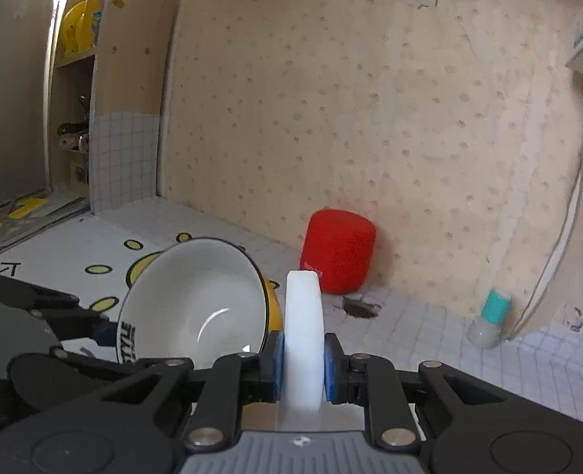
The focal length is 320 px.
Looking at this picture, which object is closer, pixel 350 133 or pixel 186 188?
pixel 350 133

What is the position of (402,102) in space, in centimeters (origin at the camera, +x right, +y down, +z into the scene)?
(12.2, -15.1, 32.6)

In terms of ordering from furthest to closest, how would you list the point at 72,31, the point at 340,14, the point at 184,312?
the point at 72,31 > the point at 340,14 > the point at 184,312

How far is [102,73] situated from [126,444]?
1.685 ft

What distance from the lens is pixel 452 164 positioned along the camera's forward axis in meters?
0.319

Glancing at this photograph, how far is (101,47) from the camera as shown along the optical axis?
364mm

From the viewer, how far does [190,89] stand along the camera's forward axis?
46.9cm

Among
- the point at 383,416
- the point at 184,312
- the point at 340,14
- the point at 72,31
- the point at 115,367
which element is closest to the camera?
the point at 383,416

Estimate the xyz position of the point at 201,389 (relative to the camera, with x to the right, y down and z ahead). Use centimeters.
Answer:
(-2.5, 4.1, 8.0)

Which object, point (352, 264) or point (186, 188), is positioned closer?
point (352, 264)

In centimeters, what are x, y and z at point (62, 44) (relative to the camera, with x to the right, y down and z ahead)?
(-44.2, -38.2, 43.0)

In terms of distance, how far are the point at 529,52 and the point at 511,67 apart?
30 mm

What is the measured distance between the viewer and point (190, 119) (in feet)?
1.604

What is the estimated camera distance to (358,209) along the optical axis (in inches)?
15.55

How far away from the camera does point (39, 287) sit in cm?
16.6

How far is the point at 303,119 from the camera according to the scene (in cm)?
39.4

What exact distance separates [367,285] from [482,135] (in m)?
0.228

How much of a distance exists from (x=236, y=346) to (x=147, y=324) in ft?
0.221

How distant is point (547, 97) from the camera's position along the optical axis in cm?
23.6

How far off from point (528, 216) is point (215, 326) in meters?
0.328

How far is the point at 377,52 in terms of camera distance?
0.319 meters

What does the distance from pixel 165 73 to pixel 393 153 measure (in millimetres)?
412

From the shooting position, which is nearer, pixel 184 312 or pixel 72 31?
pixel 184 312
